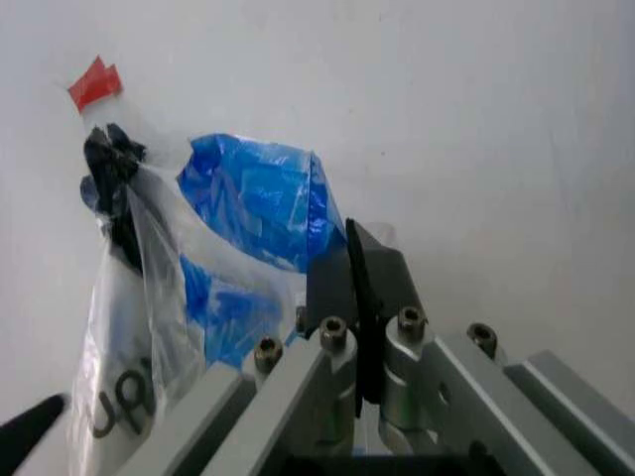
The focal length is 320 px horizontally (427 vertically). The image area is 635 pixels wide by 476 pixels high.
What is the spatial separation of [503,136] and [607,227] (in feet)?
0.42

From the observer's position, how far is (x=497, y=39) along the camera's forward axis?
0.29 metres

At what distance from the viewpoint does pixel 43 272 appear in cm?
39.9

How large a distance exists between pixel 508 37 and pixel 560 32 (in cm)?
4.4

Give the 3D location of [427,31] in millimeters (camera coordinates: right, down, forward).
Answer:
(105, -147, 299)

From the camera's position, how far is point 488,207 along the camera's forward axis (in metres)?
0.33

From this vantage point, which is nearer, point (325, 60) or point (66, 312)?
point (325, 60)

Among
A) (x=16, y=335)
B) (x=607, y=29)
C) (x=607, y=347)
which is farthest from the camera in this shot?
(x=16, y=335)

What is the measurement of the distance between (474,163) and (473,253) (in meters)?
0.07

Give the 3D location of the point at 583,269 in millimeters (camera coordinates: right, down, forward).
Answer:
(279, 23, 329)

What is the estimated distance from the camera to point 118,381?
1.085 feet

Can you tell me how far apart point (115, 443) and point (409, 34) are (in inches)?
16.72

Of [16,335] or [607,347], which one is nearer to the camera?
[607,347]

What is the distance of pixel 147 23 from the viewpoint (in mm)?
323

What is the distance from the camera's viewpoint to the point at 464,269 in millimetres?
342

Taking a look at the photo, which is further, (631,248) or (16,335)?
(16,335)

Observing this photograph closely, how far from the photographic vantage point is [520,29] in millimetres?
291

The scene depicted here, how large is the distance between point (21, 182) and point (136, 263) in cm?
17.7

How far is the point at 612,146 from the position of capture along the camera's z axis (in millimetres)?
303

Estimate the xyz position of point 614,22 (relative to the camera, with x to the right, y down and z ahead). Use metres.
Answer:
(0.265, -0.144, 0.283)

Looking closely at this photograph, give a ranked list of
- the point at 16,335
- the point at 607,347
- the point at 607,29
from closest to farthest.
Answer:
the point at 607,29 < the point at 607,347 < the point at 16,335

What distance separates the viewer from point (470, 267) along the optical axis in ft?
1.12

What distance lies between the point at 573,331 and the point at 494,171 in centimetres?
16.4
